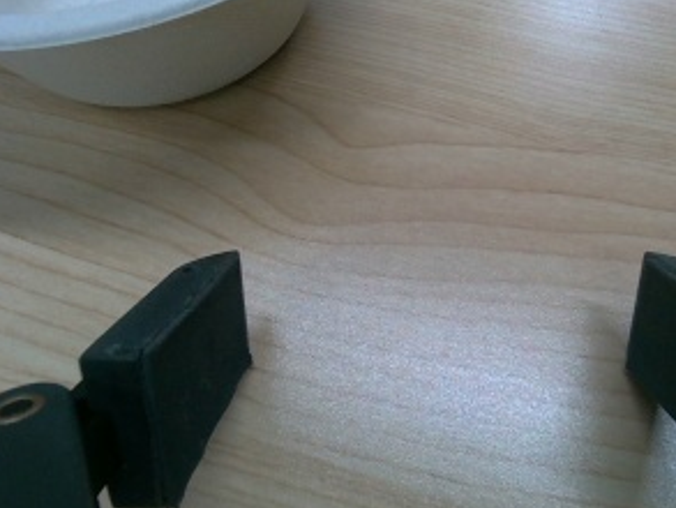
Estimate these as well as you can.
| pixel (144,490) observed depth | 67 mm |
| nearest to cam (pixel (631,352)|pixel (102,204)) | pixel (631,352) |
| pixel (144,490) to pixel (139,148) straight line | 94 mm |
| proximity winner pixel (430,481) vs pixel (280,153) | pixel (430,481) |
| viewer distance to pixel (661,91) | 129 mm |
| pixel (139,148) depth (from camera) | 137 mm |
